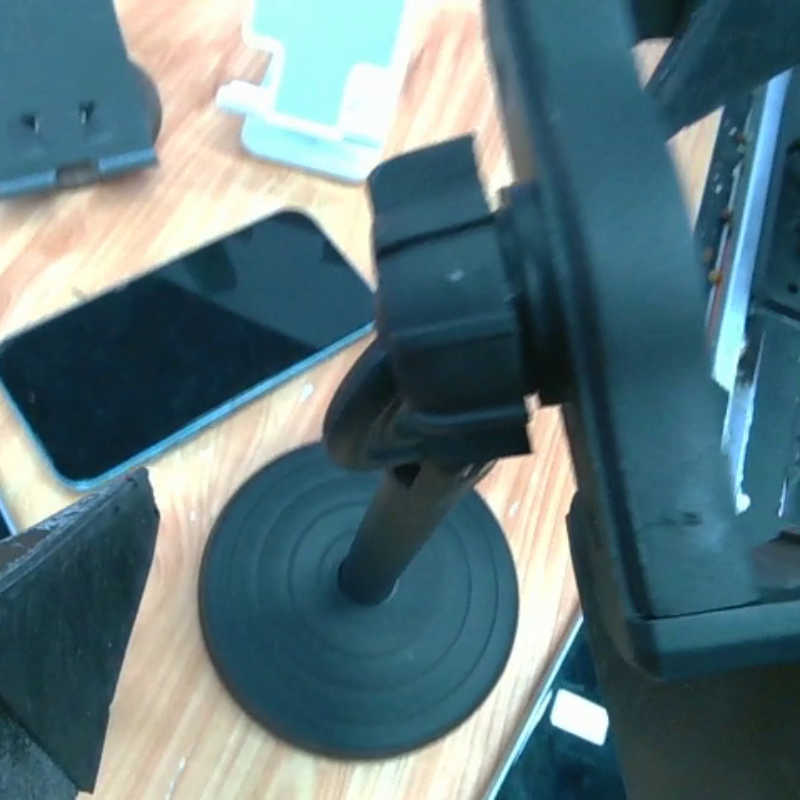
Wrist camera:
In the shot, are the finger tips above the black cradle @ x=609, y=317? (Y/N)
N
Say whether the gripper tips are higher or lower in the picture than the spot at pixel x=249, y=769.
higher
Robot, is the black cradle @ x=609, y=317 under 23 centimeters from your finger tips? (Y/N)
Y
